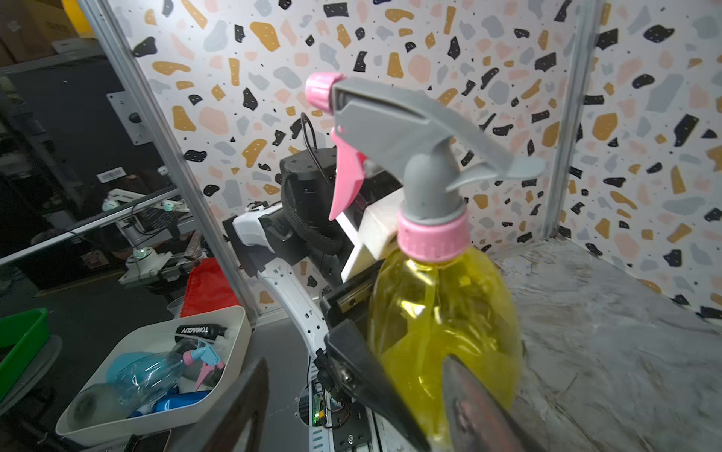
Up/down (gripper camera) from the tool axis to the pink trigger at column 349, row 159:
up
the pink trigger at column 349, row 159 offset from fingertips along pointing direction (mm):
62
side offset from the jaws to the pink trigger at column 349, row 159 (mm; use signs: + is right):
-4
